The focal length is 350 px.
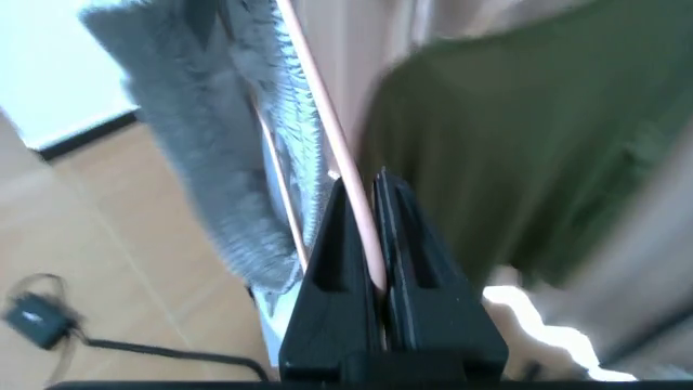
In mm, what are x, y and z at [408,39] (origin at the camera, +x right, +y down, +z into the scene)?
(140, -347, 782)

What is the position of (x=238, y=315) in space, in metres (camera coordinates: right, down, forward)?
(-0.346, 0.388, 1.150)

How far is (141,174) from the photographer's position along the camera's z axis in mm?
1569

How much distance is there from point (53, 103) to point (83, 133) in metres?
0.183

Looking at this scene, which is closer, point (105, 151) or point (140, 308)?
point (140, 308)

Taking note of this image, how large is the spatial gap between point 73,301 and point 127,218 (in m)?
0.352

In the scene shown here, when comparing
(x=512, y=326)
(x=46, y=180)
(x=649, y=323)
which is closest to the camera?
(x=649, y=323)

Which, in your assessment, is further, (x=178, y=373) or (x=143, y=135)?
(x=143, y=135)

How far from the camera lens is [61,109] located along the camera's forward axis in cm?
176.1

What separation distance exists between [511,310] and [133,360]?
45.31 inches

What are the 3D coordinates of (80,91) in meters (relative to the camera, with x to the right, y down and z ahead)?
(-1.335, -0.530, 1.767)

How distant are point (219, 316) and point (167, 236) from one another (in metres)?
0.414

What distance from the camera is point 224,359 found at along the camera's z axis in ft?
3.512

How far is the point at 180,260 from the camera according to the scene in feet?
4.216

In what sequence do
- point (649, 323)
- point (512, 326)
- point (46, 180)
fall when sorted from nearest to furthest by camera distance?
point (649, 323) < point (512, 326) < point (46, 180)

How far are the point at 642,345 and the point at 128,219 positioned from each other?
164.2 cm

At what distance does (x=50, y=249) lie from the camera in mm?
1357

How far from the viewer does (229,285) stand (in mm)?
1220

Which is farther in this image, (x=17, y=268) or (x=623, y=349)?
(x=17, y=268)

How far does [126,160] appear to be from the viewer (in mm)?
1634

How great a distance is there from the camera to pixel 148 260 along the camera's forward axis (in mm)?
1295

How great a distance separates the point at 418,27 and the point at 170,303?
1.122 m

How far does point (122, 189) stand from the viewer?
59.97 inches
